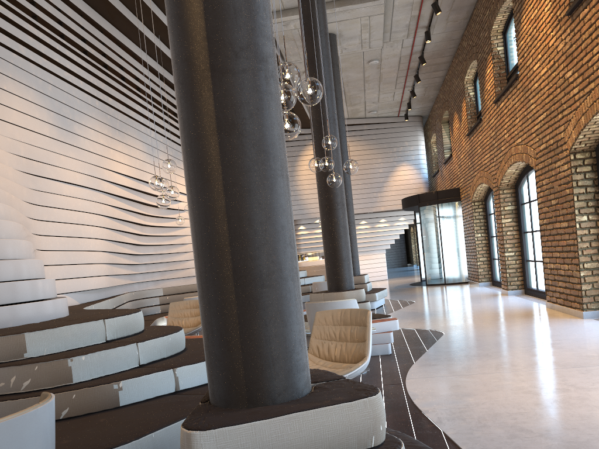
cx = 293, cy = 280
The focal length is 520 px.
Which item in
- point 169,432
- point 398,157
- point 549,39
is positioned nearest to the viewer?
point 169,432

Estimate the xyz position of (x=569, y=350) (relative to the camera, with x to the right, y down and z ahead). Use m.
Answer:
(2.75, 0.70, 5.15)

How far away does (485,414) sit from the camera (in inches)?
139

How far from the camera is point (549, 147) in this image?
24.6 ft

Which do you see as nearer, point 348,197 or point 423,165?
point 348,197

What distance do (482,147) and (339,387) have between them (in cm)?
1110

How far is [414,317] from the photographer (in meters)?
8.79

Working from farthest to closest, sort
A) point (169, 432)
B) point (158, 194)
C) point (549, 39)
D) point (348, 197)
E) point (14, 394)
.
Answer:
point (348, 197), point (158, 194), point (549, 39), point (14, 394), point (169, 432)

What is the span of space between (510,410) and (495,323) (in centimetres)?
397

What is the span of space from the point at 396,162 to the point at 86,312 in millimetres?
16487

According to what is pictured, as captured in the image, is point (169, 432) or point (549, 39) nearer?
point (169, 432)

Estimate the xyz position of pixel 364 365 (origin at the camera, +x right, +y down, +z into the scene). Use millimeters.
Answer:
(502, 598, 3636)

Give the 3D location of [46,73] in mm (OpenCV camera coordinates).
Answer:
(-3149, -2631, 6574)

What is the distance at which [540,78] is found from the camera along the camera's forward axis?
7.62m

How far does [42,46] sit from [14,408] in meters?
5.35

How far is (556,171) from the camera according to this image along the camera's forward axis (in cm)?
732

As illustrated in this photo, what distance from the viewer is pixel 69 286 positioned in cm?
659

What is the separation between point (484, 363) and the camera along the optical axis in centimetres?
496

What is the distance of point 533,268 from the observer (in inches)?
394

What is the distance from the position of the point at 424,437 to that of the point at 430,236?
41.8 feet

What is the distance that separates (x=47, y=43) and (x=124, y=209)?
2.74 meters

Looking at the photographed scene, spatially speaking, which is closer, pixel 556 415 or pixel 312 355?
pixel 556 415

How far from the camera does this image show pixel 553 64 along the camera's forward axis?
23.2ft
